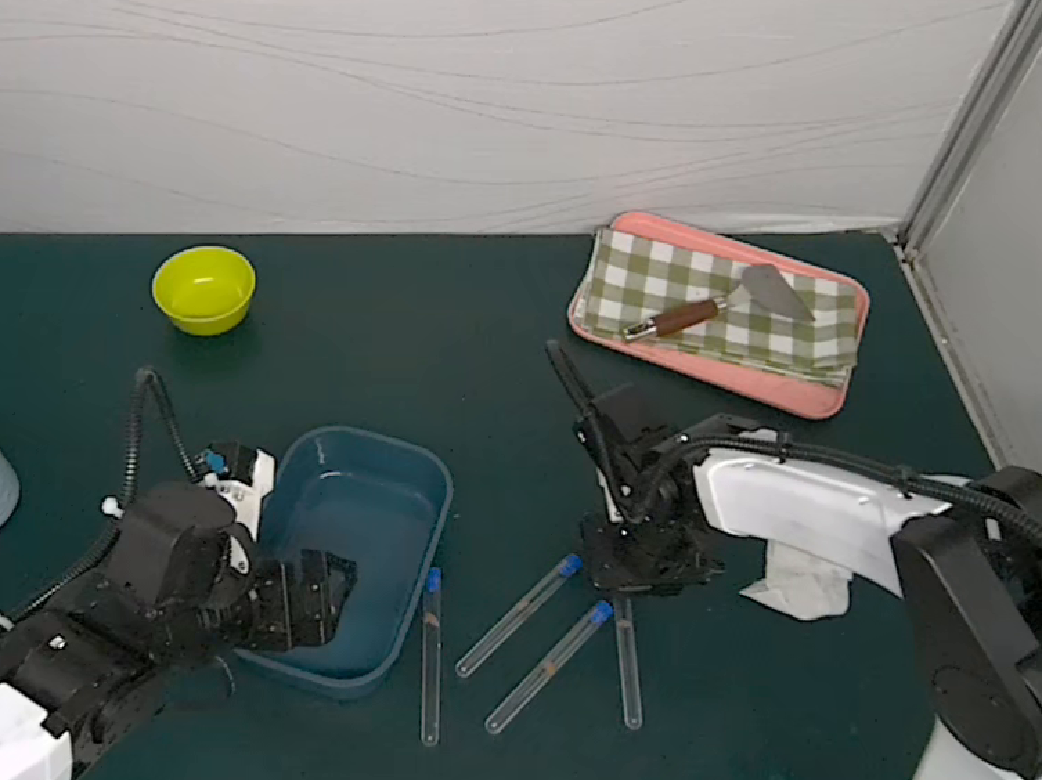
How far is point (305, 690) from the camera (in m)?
0.860
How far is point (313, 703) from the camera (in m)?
0.870
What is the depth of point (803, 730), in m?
0.864
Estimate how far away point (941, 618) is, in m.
0.493
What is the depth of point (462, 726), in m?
0.864
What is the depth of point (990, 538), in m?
0.548
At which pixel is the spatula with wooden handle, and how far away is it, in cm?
(760, 286), 118.1 cm
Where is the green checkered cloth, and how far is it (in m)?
(624, 281), 1.190 m
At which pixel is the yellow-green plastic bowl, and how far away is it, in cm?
(201, 289), 114.6 cm
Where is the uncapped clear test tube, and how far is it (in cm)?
(429, 618), 91.7 cm
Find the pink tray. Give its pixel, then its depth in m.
(825, 401), 1.073 m
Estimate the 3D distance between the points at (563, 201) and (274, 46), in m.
0.395
